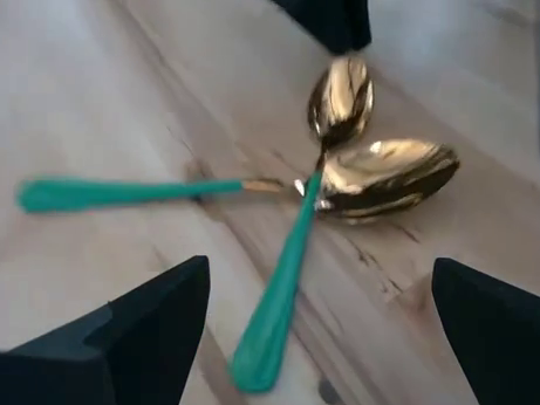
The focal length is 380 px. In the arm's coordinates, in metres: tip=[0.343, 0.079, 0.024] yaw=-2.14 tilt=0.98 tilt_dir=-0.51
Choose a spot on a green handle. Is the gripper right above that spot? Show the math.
Green handle: at (258, 356)
Spot straight below the gripper: (327, 321)
Gap right in the picture ≈ -0.026 m
Gap up in the picture ≈ -0.014 m
Picture right, in the arm's axes = (cos(yaw), sin(yaw)) = (cos(-2.14), sin(-2.14)) = (-0.539, -0.842)
Picture up, in the arm's axes = (-sin(yaw), cos(yaw)) = (0.842, -0.539)
Move = gap right × picture right + gap up × picture up = -0.026 × (-0.539, -0.842) + (-0.014) × (0.842, -0.539) = (0.002, 0.029) m
Goal = tip + move = (0.343, 0.079) + (0.002, 0.029) = (0.345, 0.108) m
Distance to move = √(0.002² + 0.029²) = 0.029 m
Lined up (within 0.02 m)? 0.029 ≥ 0.02, so no
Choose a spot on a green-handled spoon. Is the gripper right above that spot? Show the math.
Green-handled spoon: at (341, 100)
Spot straight below the gripper: (327, 321)
Gap right in the picture ≈ 0.013 m
Gap up in the picture ≈ 0.107 m
Picture right, in the arm's axes = (cos(yaw), sin(yaw)) = (cos(-2.14), sin(-2.14)) = (-0.539, -0.842)
Picture up, in the arm's axes = (-sin(yaw), cos(yaw)) = (0.842, -0.539)
Move = gap right × picture right + gap up × picture up = 0.013 × (-0.539, -0.842) + 0.107 × (0.842, -0.539) = (0.083, -0.069) m
Goal = tip + move = (0.343, 0.079) + (0.083, -0.069) = (0.426, 0.010) m
Distance to move = √(0.083² + (-0.069)²) = 0.108 m
Lined up (within 0.02 m)? 0.108 ≥ 0.02, so no
